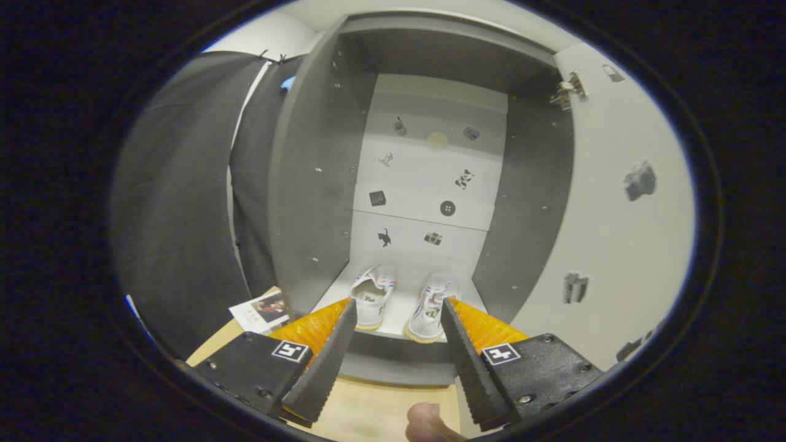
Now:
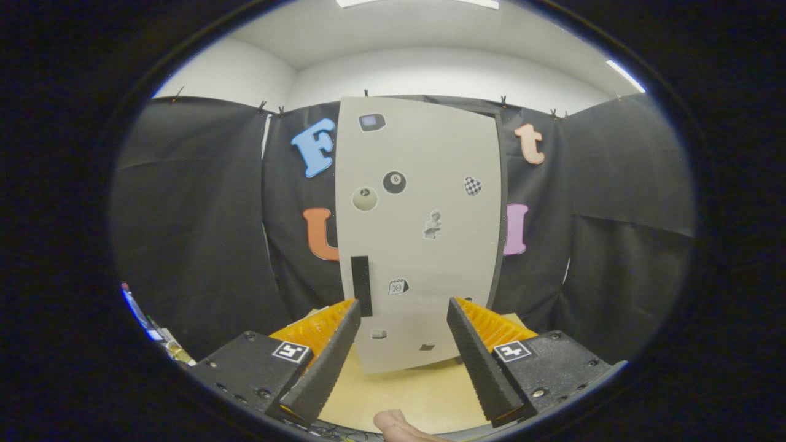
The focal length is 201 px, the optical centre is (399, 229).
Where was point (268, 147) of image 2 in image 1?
[256, 91]
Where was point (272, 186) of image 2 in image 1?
[248, 133]
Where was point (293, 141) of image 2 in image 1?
[284, 85]
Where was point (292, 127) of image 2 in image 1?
[287, 72]
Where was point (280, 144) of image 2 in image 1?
[270, 89]
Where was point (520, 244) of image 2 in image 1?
hidden
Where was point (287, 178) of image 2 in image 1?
[267, 123]
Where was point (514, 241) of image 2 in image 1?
hidden
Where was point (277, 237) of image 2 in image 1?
[243, 193]
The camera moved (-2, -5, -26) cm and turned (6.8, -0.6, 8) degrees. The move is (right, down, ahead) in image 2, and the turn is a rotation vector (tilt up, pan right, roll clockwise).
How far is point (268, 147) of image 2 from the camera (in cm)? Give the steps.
Same point in image 1: (256, 91)
Lens distortion: too large to triangulate
Depth by eye: about 87.6 cm
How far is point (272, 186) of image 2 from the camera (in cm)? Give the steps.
Same point in image 1: (248, 133)
Lens distortion: too large to triangulate
Depth by eye: about 90.0 cm
